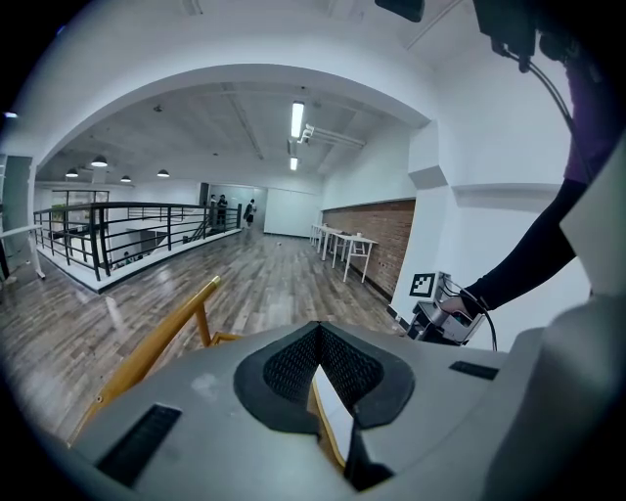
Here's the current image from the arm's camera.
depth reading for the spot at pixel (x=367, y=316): 5.1 feet.
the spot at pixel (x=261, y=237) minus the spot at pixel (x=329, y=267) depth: 7.4 feet.
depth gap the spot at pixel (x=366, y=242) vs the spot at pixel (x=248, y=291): 2.3 feet.
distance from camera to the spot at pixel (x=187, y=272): 5.9 feet.
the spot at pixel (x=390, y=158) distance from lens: 6.3 feet.
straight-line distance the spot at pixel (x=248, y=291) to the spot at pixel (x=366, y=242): 6.3 feet.
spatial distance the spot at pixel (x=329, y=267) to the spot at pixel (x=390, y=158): 7.6 feet.
